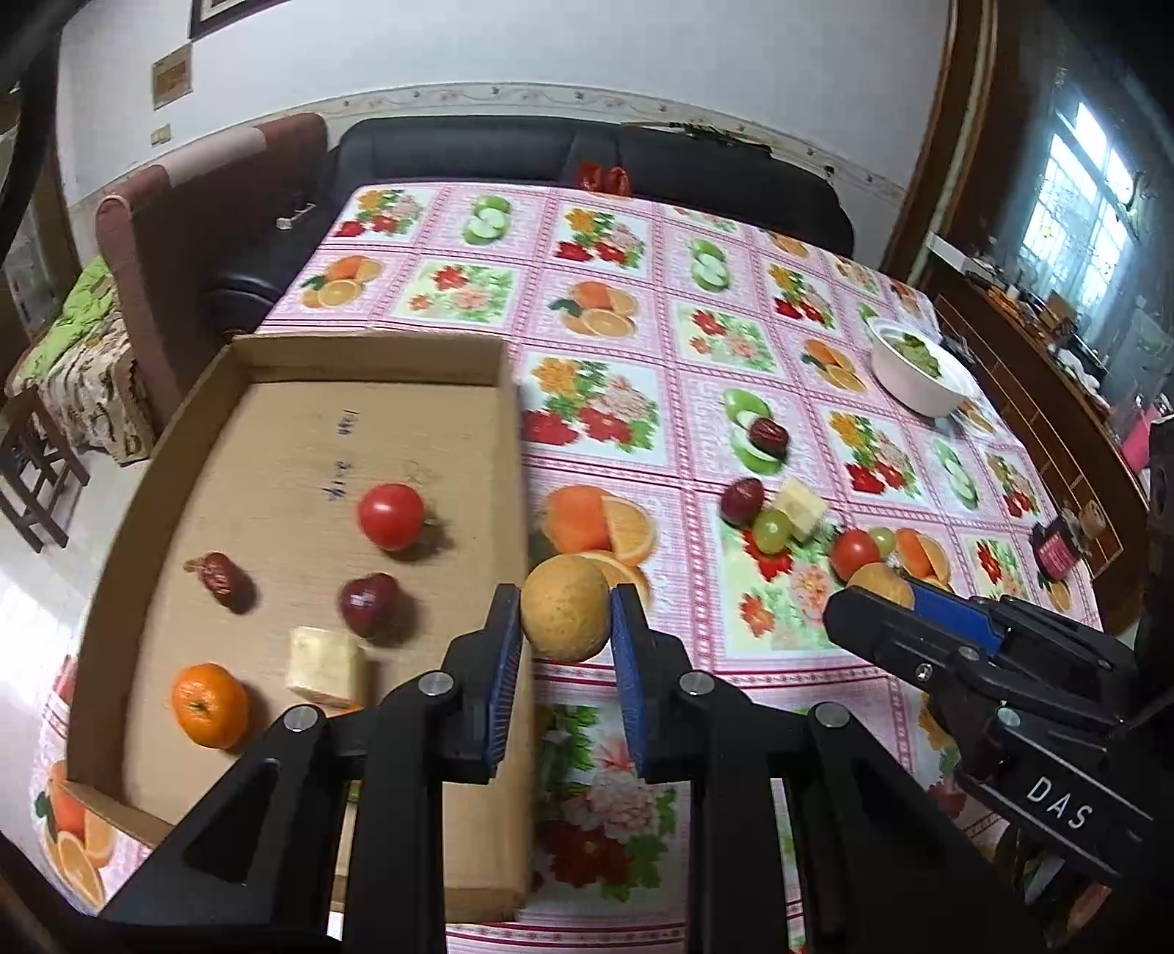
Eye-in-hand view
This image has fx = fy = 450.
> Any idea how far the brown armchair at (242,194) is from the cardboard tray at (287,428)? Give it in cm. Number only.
132.4
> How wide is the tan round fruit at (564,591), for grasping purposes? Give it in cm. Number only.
2.3
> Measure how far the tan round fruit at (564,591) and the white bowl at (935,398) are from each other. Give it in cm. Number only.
44.0
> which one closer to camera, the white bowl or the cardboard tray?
cardboard tray
